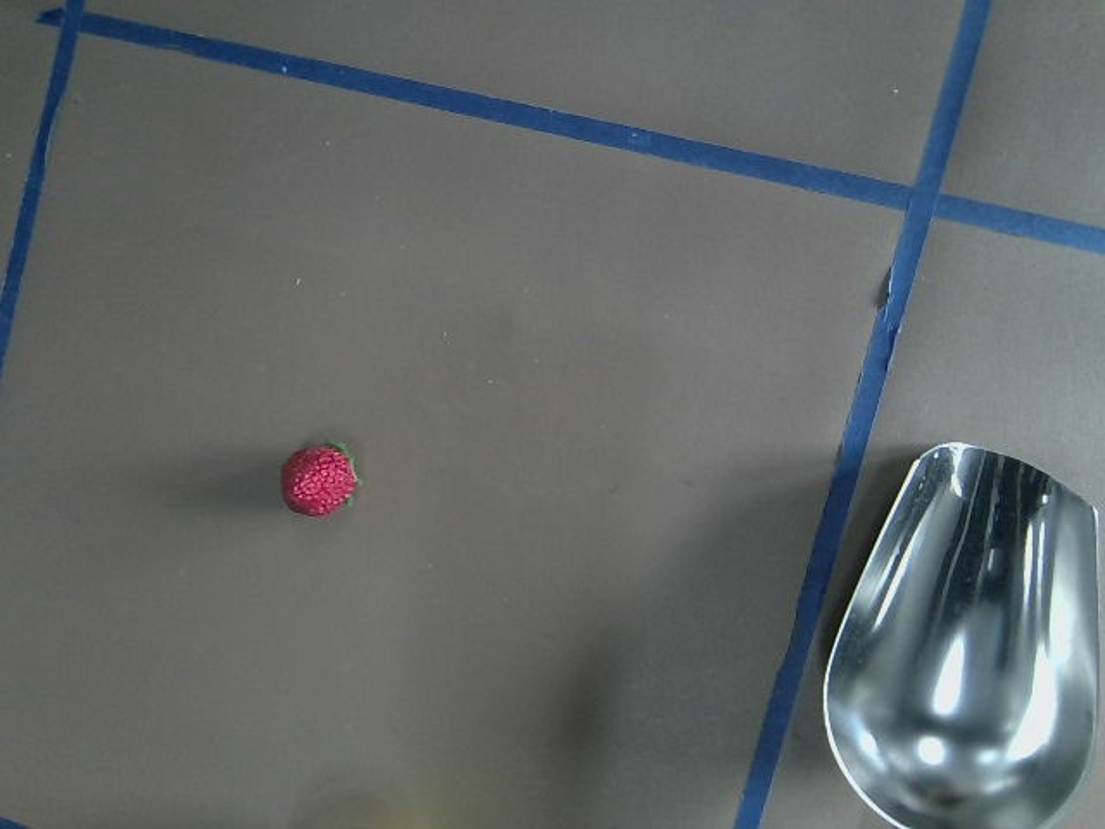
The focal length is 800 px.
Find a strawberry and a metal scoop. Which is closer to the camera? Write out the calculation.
Strawberry: pixel (320, 482), depth: about 34.9 cm
Metal scoop: pixel (960, 683), depth: about 31.4 cm
Comparison: 31.4 < 34.9
Answer: metal scoop
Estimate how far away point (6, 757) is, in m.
0.401
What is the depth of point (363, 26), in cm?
36.5
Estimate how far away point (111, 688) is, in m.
0.392
